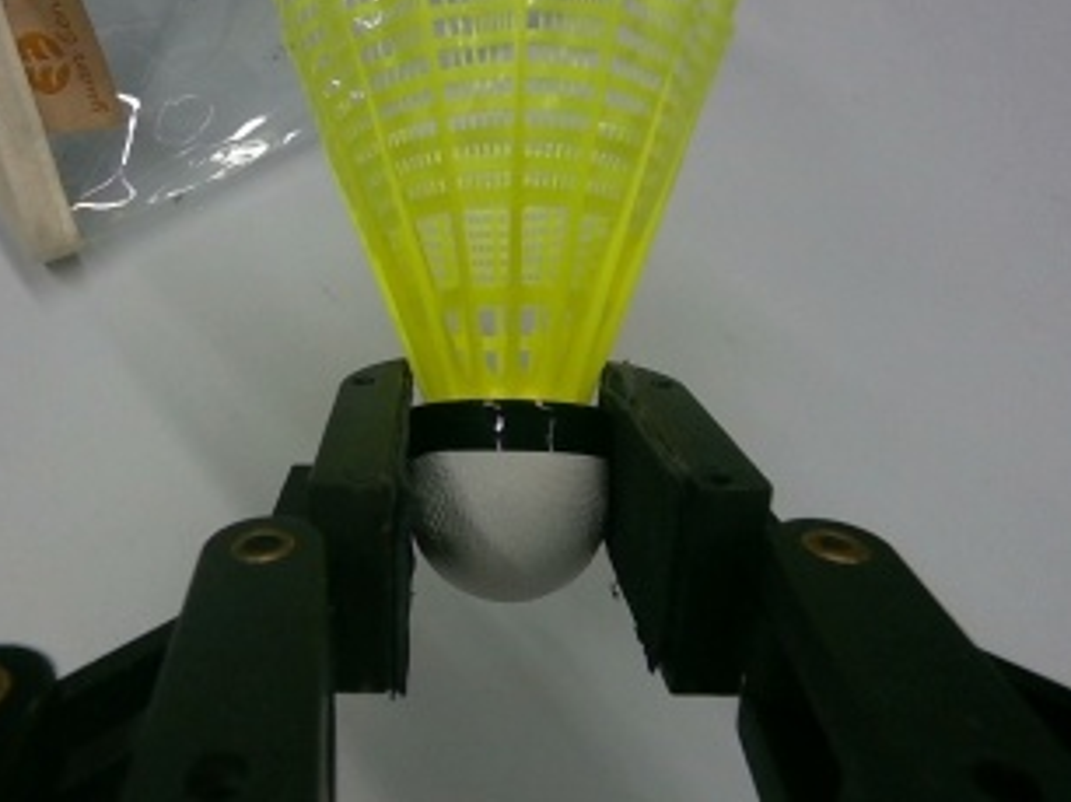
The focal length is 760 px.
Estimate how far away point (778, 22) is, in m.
0.228
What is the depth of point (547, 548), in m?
0.080
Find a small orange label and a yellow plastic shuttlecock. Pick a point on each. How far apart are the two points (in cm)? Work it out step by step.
Small orange label: at (71, 82), depth ≈ 16.9 cm
Yellow plastic shuttlecock: at (509, 75), depth ≈ 7.3 cm
Offset in the image plane ≈ 9.7 cm
Depth offset = 16.9 − 7.3 = 9.6 cm
Distance = √(offset in the image plane² + depth offset²) = √(9.7² + 9.6²) = 13.6 cm
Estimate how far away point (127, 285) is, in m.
0.172
